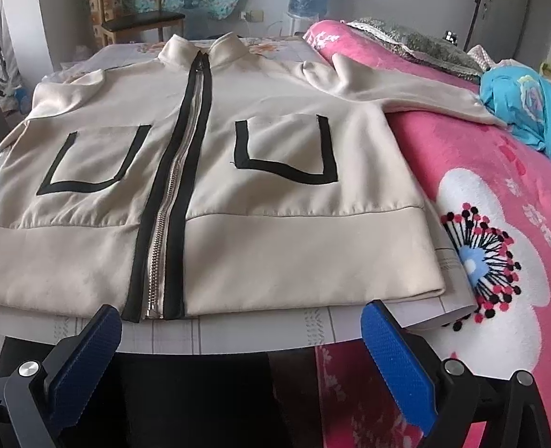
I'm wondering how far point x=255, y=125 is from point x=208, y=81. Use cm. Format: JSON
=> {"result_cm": 16.6}
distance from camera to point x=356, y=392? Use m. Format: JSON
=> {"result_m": 0.425}
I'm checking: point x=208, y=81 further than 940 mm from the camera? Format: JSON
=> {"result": false}
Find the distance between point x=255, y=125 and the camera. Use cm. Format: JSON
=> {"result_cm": 35.3}
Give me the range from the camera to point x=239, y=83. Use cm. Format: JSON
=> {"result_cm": 44.3}
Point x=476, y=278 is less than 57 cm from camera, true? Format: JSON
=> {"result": true}
